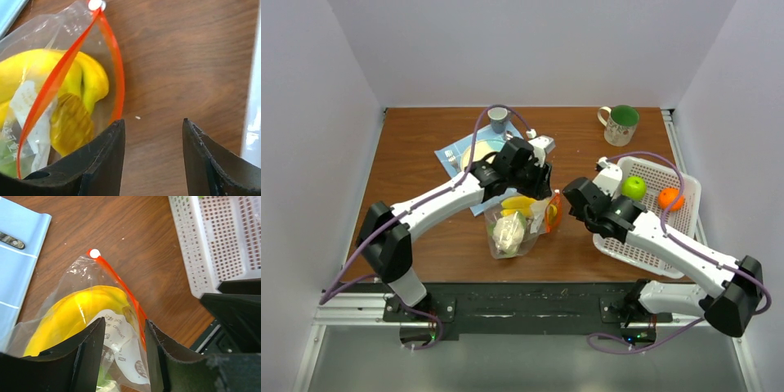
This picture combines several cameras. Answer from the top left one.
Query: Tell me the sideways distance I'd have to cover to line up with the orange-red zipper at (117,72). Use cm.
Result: 4.1 centimetres to the left
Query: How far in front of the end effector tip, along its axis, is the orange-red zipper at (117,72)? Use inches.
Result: 5.0 inches
